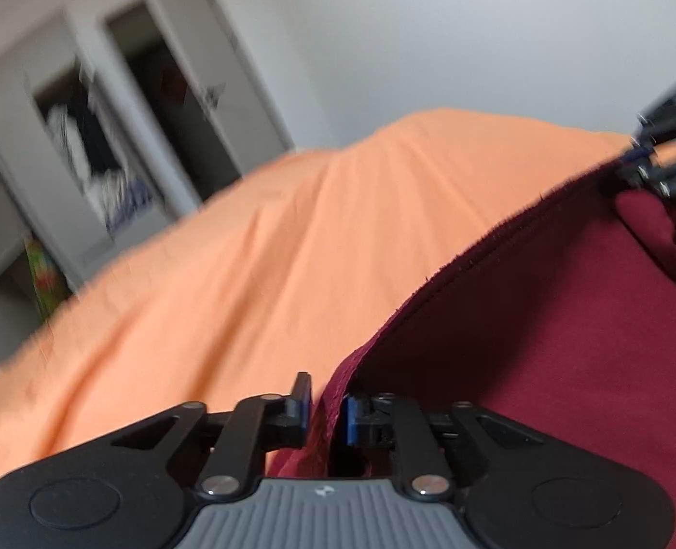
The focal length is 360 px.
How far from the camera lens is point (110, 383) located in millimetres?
369

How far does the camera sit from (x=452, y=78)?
5.553ft

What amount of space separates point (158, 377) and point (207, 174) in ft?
10.64

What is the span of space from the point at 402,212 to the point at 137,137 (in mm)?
2536

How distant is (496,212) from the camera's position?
35.6 centimetres

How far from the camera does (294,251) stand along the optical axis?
456mm

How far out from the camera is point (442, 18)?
1434 millimetres

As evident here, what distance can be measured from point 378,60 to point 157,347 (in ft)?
7.42

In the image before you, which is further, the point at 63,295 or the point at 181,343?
the point at 63,295

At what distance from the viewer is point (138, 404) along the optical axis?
0.991 feet

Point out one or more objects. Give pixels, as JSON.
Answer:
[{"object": "maroon garment", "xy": [540, 346]}]

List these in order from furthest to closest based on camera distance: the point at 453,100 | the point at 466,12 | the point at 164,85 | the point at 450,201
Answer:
the point at 164,85 > the point at 453,100 > the point at 466,12 > the point at 450,201

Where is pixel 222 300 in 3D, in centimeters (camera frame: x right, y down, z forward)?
(-12.9, 2.8, 38.5)

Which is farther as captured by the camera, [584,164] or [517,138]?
[517,138]

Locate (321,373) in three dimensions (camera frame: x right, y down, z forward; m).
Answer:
(-0.013, 0.076, 0.271)

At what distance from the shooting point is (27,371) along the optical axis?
967 mm

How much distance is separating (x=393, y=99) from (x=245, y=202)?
1.50 meters

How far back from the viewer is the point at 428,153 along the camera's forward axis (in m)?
0.53
